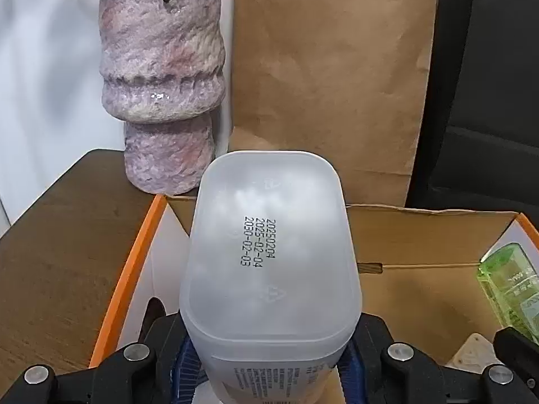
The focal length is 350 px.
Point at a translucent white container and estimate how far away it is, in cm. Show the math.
Position in the image: (270, 245)
Opposite edges: (181, 282), (358, 282)
Apparent size = 358 − 181 = 177 px
Actual size ≈ 3.9 cm
Depth = focal length × actual size / apparent size = 350 × 3.9 / 177 = 7.7 cm
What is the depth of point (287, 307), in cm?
6.8
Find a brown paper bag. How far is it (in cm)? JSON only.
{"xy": [326, 65], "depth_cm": 30.8}
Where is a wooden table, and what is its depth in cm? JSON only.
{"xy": [6, 290], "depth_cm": 23.7}
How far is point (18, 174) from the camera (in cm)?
54.7
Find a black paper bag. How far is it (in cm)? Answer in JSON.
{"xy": [534, 65], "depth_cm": 22.5}
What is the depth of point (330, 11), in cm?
28.6
